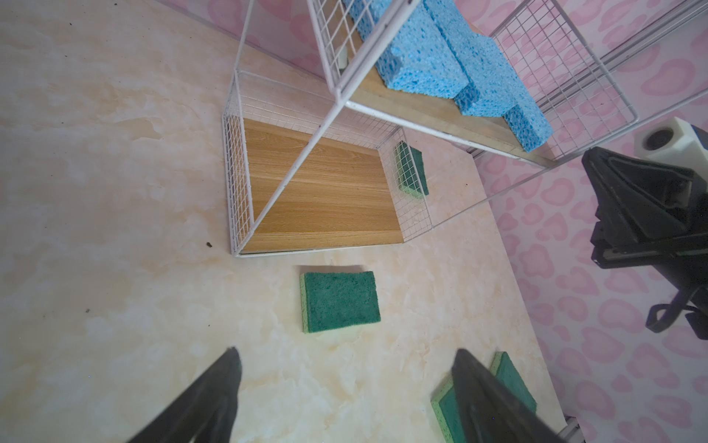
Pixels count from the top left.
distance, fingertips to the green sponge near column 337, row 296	24 cm
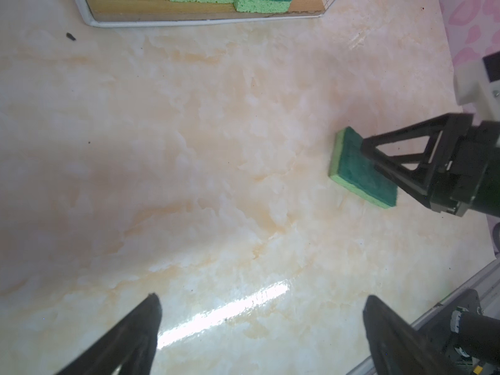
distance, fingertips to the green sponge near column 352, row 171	23 cm
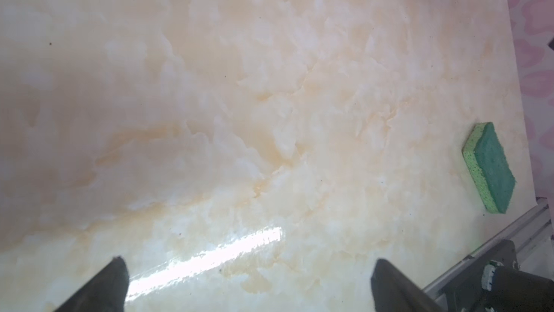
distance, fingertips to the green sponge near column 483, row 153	45 cm
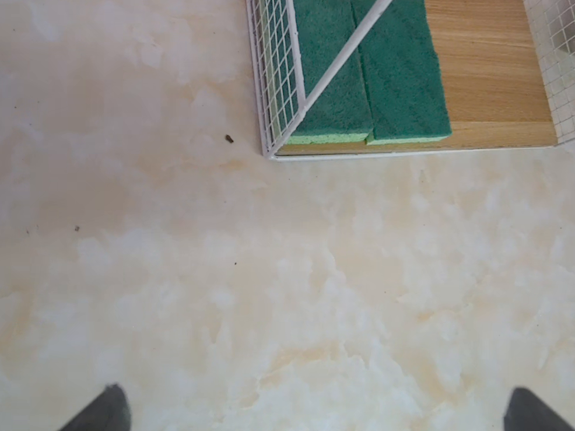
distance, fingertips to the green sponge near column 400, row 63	26 cm
